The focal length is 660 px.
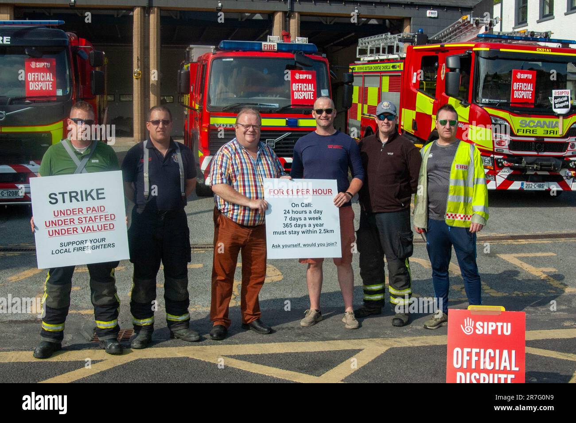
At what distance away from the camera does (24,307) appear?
6.45 m

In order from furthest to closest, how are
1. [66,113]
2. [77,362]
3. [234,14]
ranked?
[234,14] > [66,113] > [77,362]

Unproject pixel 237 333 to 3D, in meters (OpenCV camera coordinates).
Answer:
(-0.45, 1.08, 5.84)

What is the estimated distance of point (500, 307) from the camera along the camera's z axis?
400 centimetres

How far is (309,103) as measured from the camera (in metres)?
11.5

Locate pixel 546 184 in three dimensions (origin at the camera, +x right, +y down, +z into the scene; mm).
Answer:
(4829, -500, 12273)

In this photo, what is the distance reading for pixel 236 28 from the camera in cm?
2648

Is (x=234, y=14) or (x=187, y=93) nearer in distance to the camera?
(x=187, y=93)

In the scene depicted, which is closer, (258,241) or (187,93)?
(258,241)

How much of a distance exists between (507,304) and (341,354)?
7.86 feet

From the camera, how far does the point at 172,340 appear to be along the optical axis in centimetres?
560

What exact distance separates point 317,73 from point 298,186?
20.3 ft

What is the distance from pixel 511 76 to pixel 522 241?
3.98 meters

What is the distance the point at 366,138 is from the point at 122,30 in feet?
88.3

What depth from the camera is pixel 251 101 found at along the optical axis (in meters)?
11.2

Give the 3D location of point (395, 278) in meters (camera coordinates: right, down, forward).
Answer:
(1.00, 0.63, 6.13)

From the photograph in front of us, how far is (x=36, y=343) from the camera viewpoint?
5500mm

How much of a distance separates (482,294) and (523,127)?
5.81m

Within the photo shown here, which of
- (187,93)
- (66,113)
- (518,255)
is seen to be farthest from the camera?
(187,93)

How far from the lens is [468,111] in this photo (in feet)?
39.9

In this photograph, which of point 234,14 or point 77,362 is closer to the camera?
point 77,362

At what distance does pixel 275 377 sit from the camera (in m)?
4.79

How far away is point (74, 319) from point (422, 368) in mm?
3265
